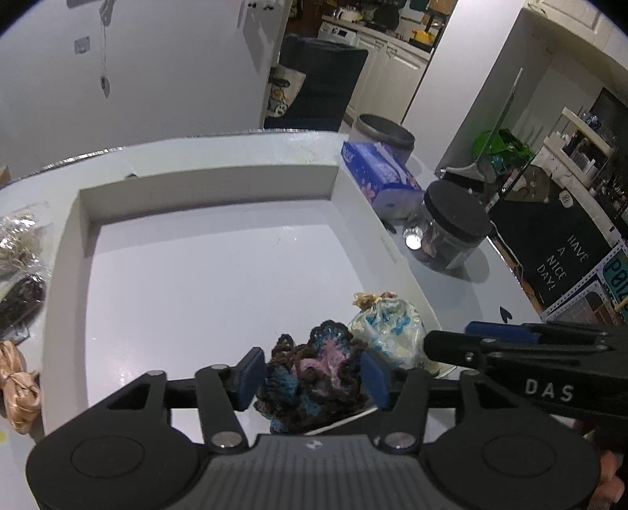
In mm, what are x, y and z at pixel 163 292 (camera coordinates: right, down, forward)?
(-138, 5, 245)

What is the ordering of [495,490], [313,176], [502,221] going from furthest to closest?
1. [502,221]
2. [313,176]
3. [495,490]

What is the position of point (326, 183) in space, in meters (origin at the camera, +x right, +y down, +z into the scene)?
(0.017, -0.132, 0.357)

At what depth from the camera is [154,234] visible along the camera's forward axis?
0.907 feet

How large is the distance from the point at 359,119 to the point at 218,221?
0.30 meters

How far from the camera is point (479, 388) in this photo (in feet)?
0.27

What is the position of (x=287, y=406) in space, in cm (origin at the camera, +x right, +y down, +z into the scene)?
(-1.7, 7.6, 17.5)

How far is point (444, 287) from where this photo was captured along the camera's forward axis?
13.38 inches

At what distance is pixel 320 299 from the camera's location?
282 millimetres

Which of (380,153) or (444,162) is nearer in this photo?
(380,153)

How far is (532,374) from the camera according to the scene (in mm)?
89

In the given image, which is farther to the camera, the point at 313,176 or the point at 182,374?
the point at 313,176

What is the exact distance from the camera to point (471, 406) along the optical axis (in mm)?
69

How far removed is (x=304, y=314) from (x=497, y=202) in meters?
1.51

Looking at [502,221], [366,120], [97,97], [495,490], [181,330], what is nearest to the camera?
[495,490]

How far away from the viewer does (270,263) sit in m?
0.29

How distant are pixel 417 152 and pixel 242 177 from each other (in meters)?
1.67

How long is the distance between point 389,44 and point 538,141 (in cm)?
120.0

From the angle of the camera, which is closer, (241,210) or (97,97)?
(241,210)

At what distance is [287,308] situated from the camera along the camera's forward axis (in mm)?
268

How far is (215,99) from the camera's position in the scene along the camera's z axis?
33.25 inches

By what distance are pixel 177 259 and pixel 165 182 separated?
0.09 meters

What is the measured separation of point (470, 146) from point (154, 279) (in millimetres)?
1790
